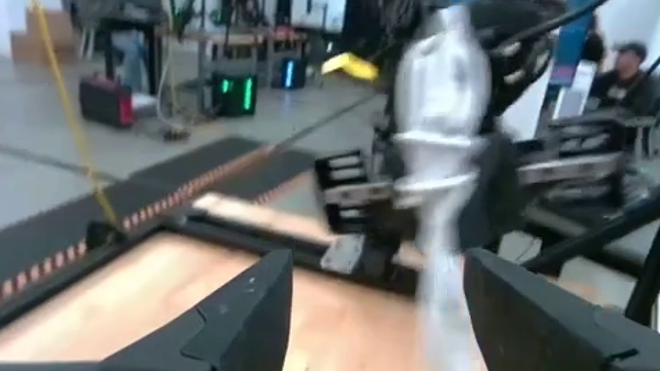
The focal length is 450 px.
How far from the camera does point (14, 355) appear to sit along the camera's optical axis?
0.470 meters

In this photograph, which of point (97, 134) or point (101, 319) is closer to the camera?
point (101, 319)

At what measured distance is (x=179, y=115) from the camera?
14.114 ft

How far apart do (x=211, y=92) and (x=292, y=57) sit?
135.9 cm

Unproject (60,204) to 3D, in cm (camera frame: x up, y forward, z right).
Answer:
(-10.5, 253.2, -151.1)

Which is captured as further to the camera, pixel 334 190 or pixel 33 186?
pixel 33 186

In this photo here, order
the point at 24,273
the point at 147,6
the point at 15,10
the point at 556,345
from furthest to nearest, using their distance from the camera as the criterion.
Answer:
the point at 15,10 > the point at 147,6 > the point at 24,273 > the point at 556,345

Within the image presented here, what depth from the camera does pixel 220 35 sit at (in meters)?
4.585

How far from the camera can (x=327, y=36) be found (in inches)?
216.15

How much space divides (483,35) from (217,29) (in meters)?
4.725

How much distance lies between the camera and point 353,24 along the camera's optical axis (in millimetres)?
5521

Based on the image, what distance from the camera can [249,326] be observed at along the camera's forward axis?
0.068 metres

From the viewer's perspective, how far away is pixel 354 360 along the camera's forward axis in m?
0.518

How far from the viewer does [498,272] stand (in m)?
0.088

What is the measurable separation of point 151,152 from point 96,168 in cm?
46.2

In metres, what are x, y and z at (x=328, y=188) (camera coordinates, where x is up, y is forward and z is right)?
(-0.003, 0.321, -0.001)

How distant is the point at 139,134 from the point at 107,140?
29.4 centimetres

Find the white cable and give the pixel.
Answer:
(439, 147)
